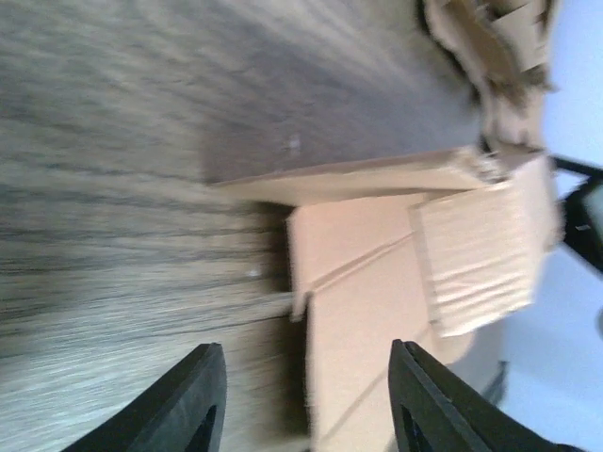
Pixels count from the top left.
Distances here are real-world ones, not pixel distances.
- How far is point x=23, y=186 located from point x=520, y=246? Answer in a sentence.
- The vector from point x=23, y=186 to point x=520, y=246 has a length of 15.2 centimeters.
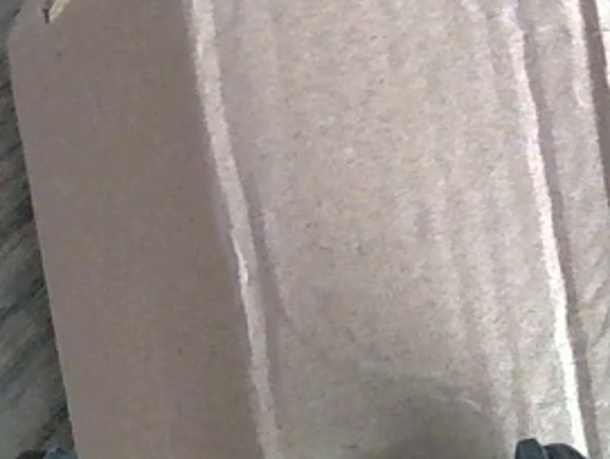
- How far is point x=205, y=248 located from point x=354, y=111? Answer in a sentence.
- The vector from point x=205, y=248 to point x=354, y=111 has a length of 2.3 centimeters.
